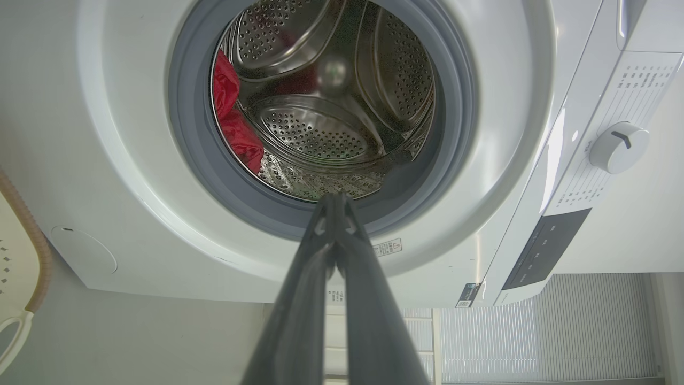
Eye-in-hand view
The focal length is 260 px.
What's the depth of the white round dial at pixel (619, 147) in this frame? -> Roughly 27 cm.
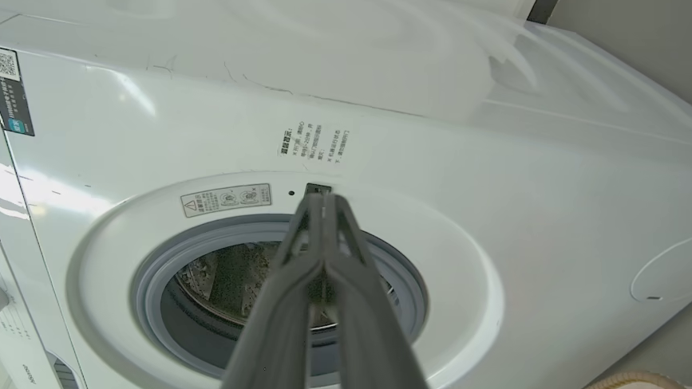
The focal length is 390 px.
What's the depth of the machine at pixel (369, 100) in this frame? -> Roughly 29 cm.
